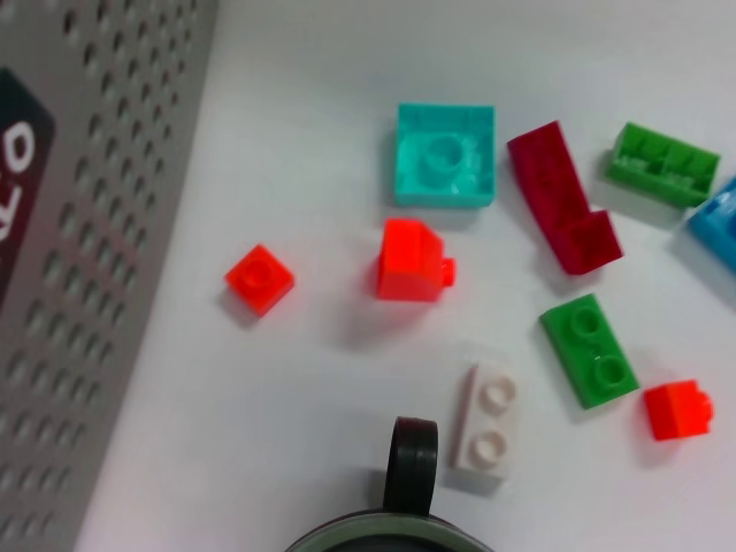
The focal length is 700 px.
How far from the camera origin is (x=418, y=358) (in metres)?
0.215

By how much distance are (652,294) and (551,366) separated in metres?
0.040

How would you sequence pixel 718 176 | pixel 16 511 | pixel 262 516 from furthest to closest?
pixel 718 176 → pixel 262 516 → pixel 16 511

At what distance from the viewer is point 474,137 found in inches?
8.91

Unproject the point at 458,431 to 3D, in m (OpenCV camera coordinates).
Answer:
(0.029, 0.045, 0.209)

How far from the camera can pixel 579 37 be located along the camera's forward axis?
0.805 ft

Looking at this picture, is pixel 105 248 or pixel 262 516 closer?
pixel 105 248

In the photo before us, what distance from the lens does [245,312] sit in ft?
0.712

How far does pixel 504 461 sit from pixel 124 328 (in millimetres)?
110

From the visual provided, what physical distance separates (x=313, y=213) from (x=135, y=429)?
85 mm

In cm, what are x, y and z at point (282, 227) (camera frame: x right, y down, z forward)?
(-2.5, -1.7, 22.5)

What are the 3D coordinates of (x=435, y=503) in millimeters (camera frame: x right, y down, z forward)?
(22, 65, 203)

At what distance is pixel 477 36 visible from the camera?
0.802 feet

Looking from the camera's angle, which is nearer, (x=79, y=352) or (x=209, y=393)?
(x=79, y=352)

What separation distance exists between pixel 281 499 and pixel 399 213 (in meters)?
0.095

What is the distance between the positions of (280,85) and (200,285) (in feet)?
0.241

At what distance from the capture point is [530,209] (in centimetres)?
22.8

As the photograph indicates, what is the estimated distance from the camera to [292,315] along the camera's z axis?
0.217 m

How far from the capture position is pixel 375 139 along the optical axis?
0.233 metres

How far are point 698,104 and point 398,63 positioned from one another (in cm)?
10.3

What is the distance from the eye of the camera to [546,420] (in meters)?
0.211

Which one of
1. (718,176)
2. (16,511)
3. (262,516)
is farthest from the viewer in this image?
(718,176)

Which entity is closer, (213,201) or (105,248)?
(105,248)
